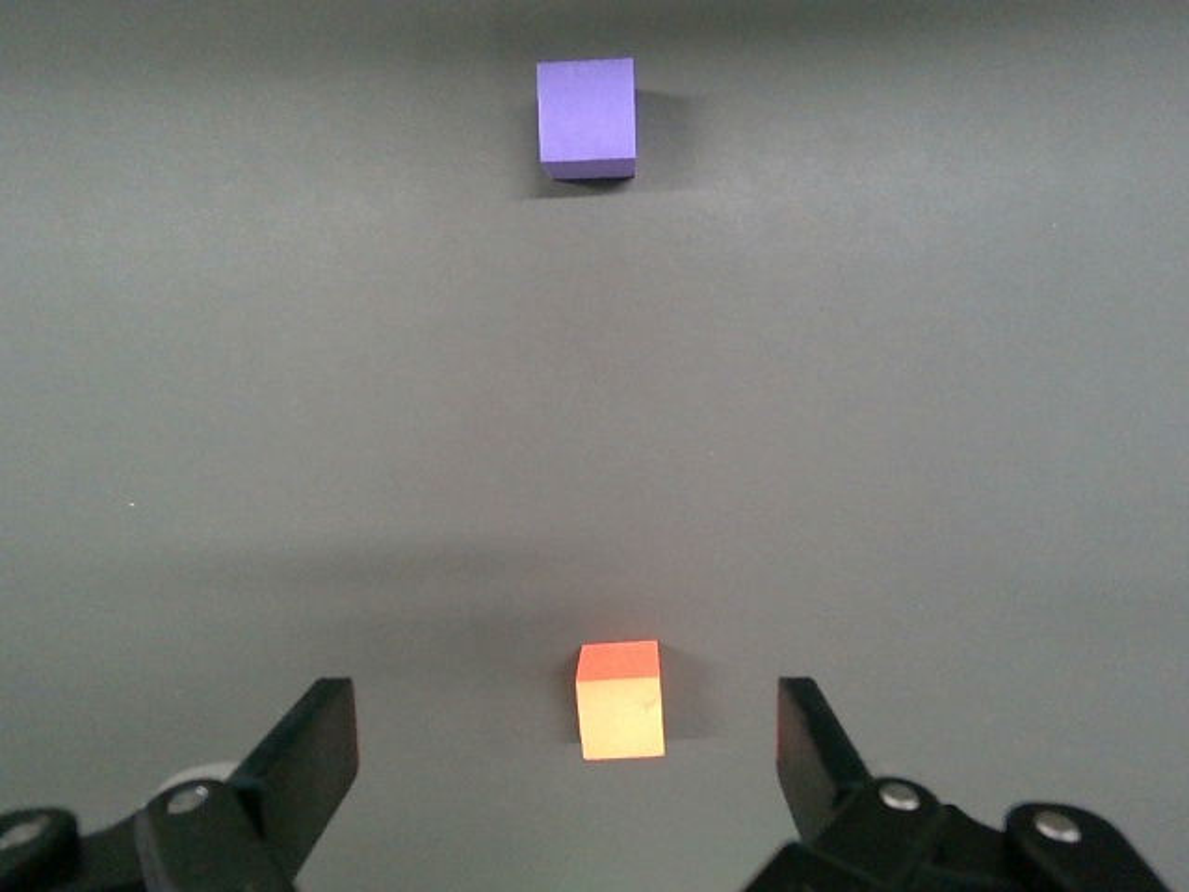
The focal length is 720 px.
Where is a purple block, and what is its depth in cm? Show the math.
Pixel: (584, 97)
Endpoints: (540, 121), (634, 117)
Size in the image = √((634 - 540)² + (121 - 117)²) = 94 px
Real size ≈ 6.1 cm
Depth = focal length · real size / size in the image = 720 · 6.1 / 94 = 46.7 cm
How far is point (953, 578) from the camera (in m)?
0.55
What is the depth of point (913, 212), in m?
0.51
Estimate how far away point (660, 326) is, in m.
0.53
